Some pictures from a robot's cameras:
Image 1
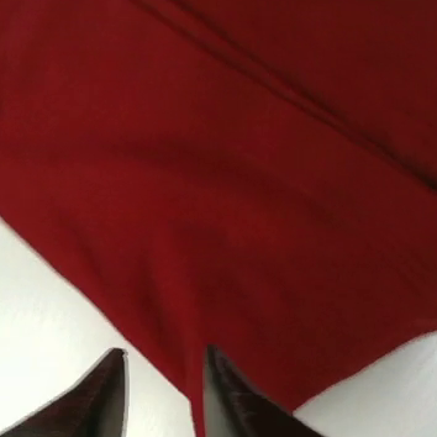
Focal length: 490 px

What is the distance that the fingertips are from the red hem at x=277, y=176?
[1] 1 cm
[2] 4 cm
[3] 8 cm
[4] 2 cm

3

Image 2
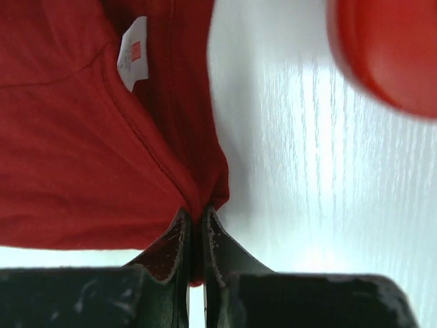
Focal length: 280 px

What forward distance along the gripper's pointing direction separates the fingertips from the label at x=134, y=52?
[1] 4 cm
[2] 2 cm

1

